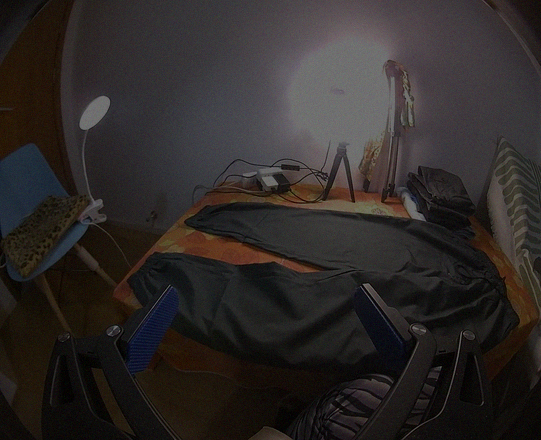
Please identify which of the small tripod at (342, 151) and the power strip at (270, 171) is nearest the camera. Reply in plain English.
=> The small tripod, I think.
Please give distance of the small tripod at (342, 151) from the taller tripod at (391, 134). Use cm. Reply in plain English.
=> That's roughly 18 cm.
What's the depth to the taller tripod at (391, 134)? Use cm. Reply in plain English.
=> The depth is 51 cm.
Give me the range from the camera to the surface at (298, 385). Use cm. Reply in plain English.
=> Close to 35 cm.
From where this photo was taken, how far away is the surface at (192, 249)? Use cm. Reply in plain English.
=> Roughly 45 cm.
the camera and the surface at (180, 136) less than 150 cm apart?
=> yep
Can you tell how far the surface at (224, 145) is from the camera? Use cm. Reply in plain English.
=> Its depth is about 75 cm.
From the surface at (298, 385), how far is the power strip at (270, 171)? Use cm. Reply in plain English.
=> 64 cm or so.
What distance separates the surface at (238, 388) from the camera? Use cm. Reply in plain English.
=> Roughly 45 cm from the viewpoint.
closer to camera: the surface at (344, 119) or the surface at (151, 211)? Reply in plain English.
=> Should be the surface at (344, 119).
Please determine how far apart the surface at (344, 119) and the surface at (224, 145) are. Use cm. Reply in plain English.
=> It comes to 45 cm.
